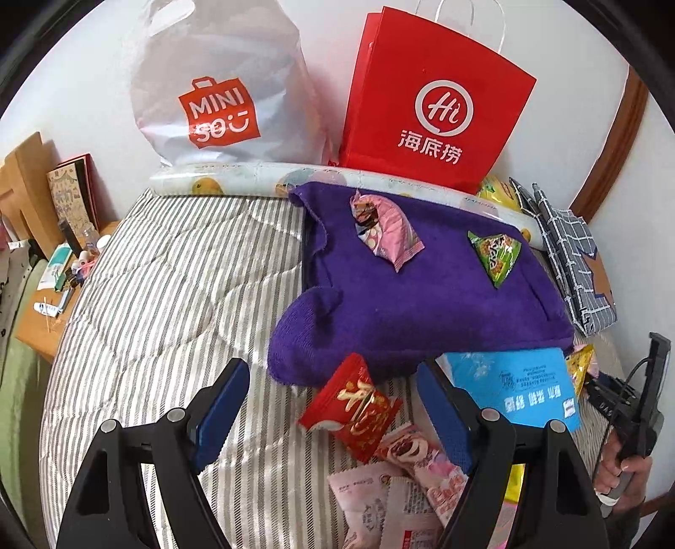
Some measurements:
1. Could you estimate how far the spot at pixel (x=454, y=275) is from the camera? Use millimetres.
275
2. Could you estimate how far the spot at pixel (x=238, y=89) is from the camera? Use millimetres.
199
3. Could you estimate how far the spot at pixel (x=406, y=346) is from the camera? Use millimetres.
209
4. Could you estimate how far the spot at pixel (x=177, y=421) is from the camera? Use millimetres.
64
